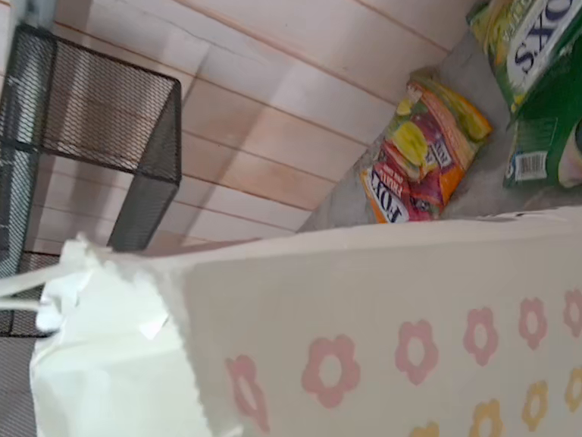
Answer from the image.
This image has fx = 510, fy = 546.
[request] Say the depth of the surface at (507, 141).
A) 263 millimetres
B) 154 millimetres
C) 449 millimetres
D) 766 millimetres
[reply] C)
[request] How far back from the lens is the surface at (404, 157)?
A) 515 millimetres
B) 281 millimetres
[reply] A)
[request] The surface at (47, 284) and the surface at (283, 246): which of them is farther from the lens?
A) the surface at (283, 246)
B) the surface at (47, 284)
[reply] B)
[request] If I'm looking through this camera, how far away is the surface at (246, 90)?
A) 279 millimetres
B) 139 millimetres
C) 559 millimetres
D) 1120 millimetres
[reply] C)
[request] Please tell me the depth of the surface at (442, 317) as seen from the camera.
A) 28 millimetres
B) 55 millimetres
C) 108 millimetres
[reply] C)
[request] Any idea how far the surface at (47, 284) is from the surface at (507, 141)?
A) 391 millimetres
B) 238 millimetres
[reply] A)
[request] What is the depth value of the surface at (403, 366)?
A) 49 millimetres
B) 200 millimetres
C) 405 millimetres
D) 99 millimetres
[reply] D)
